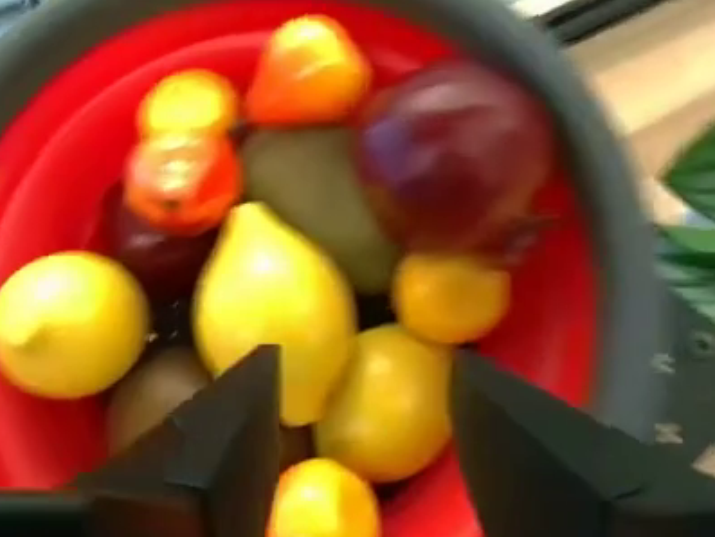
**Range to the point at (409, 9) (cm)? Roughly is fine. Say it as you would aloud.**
sixteen centimetres

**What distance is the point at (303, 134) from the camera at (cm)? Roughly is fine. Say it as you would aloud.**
seventeen centimetres

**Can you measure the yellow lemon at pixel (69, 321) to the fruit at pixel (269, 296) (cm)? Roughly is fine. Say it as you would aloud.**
five centimetres

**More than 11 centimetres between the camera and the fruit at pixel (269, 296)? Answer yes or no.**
yes

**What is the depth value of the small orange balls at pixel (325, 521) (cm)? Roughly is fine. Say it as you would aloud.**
fifteen centimetres

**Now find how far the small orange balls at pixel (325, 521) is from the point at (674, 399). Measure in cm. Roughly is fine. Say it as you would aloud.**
thirteen centimetres

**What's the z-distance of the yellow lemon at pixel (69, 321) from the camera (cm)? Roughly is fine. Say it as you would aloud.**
fifteen centimetres

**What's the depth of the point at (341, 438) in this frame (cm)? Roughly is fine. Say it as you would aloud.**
sixteen centimetres

